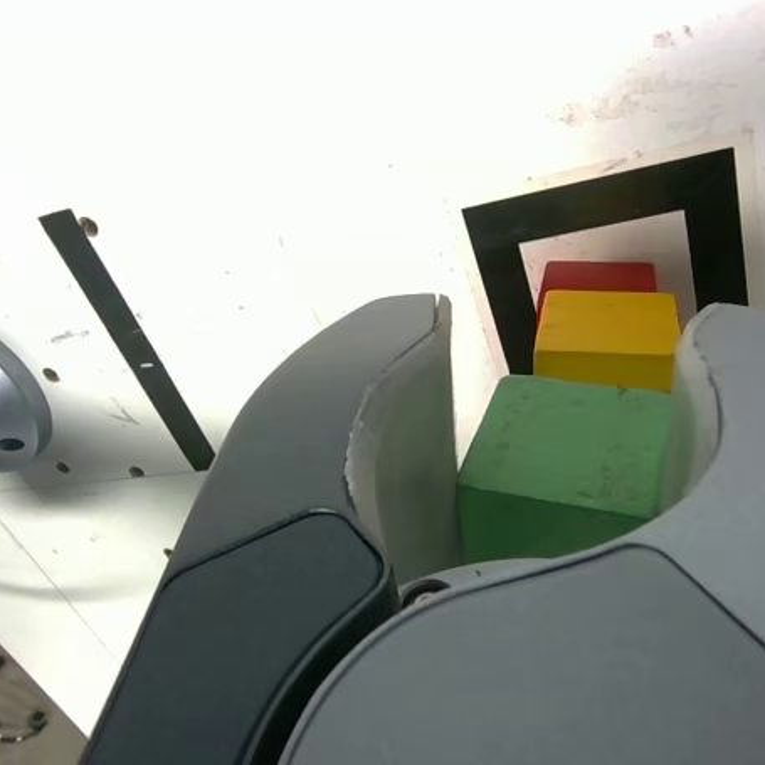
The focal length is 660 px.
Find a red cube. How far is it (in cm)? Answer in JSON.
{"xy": [565, 276], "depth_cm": 24.4}
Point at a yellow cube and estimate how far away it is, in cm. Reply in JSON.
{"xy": [621, 352], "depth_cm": 17.8}
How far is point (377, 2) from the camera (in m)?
0.22
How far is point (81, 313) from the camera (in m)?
0.32
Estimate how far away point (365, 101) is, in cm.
23.7
